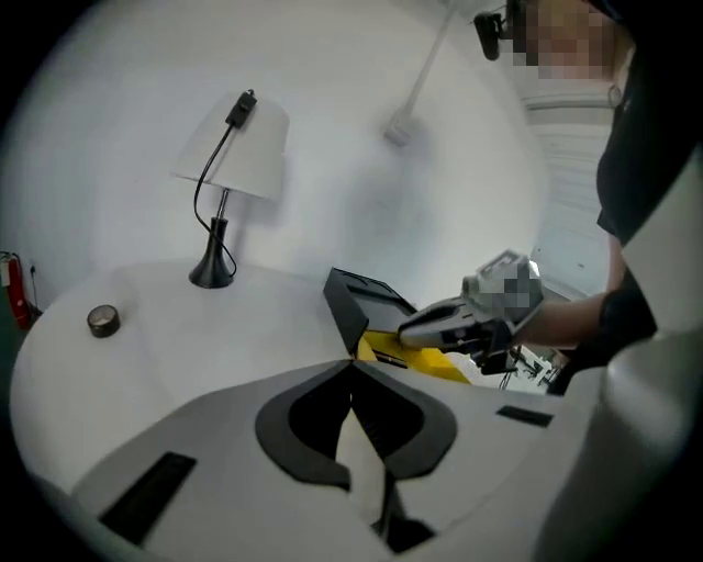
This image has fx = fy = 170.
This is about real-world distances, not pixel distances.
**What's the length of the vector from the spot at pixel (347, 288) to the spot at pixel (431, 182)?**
55.5 cm.

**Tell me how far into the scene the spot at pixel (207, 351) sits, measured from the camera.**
16.8 cm.

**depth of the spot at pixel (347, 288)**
37.0 cm.

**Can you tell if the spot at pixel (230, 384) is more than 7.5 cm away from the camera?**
Yes.

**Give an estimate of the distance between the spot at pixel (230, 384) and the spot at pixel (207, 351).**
6.0 cm.

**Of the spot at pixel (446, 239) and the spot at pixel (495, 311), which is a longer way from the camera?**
The spot at pixel (446, 239).

